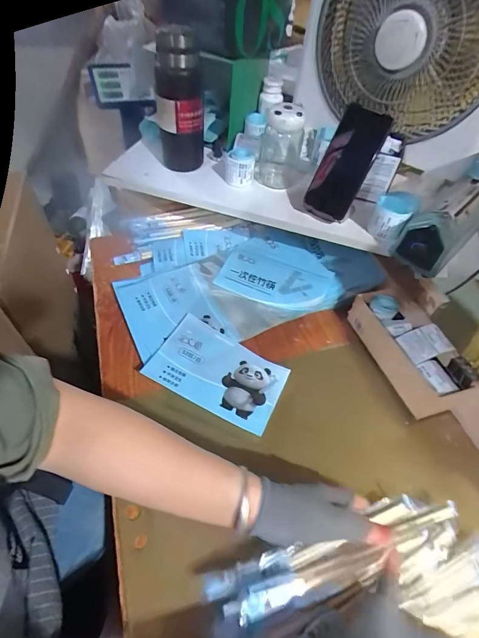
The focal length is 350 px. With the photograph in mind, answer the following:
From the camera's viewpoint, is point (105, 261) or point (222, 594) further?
point (105, 261)

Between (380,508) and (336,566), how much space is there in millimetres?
87

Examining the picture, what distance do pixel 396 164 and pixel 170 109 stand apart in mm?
389

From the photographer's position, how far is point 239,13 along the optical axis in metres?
0.593

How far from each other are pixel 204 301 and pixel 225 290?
0.148 feet

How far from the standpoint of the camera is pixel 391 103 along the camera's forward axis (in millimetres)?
641

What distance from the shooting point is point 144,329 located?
0.570 m

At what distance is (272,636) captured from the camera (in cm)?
34.5

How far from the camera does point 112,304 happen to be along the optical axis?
2.004 feet

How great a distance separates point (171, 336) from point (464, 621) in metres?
0.478

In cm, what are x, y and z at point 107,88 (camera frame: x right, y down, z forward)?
(-48.3, -84.5, 128.5)

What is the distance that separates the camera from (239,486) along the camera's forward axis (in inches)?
13.23

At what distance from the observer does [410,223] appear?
53.4cm

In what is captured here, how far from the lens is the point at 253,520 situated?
0.329m

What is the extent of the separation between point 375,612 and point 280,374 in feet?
0.970

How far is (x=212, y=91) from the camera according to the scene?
2.294 ft

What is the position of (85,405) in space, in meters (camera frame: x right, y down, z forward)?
(-0.142, 0.080, 0.324)

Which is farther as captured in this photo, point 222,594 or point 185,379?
point 185,379

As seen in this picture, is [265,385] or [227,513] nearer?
[227,513]

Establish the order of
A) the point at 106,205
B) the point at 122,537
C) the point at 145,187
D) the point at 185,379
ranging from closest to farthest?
1. the point at 122,537
2. the point at 185,379
3. the point at 145,187
4. the point at 106,205

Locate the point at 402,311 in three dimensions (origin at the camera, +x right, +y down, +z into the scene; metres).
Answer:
(0.277, -0.013, 0.595)

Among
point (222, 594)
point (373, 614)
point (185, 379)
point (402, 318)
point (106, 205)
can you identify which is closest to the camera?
point (373, 614)

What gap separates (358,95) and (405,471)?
0.690m
